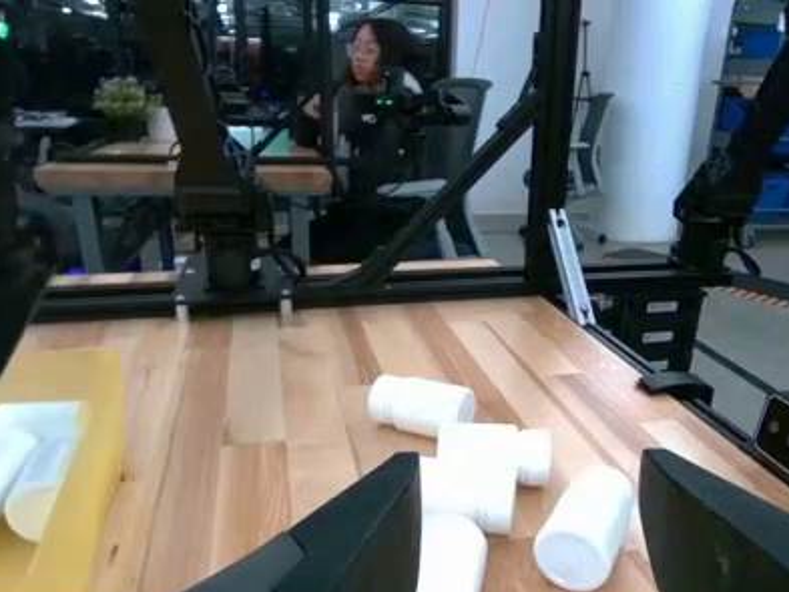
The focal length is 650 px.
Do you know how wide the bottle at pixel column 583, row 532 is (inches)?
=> Just about 1.5 in.
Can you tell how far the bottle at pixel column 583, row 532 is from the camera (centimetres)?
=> Roughly 32.5 cm from the viewpoint.
